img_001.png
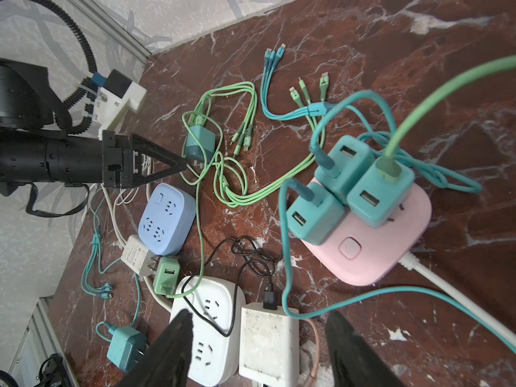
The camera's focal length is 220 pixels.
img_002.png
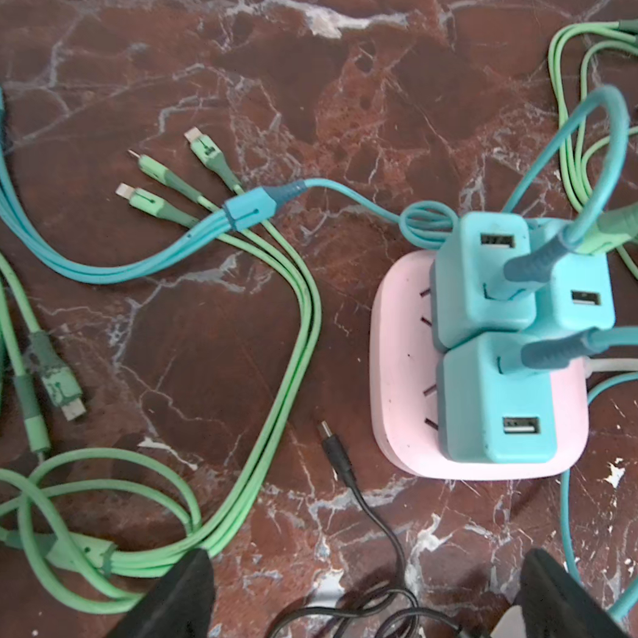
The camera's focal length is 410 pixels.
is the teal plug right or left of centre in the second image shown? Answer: Right.
